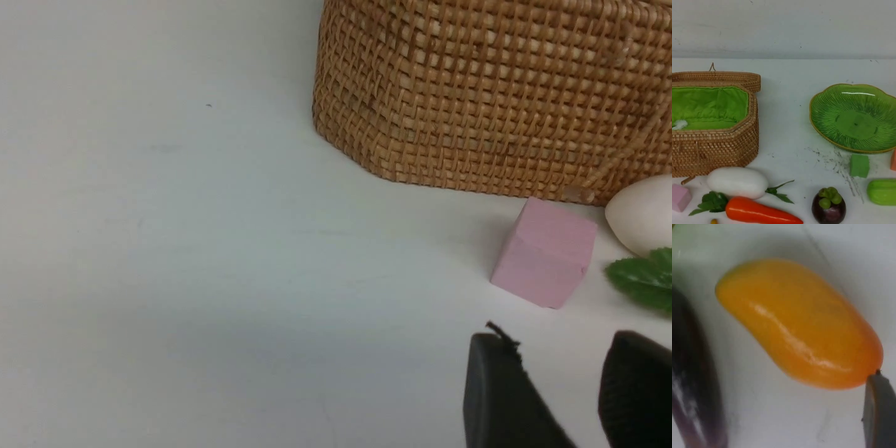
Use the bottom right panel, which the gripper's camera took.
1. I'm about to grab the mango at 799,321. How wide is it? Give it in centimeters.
Roughly 6.3cm.
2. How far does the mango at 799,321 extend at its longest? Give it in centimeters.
It measures roughly 11.0cm.
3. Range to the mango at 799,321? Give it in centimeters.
It's roughly 21.9cm from the lens.
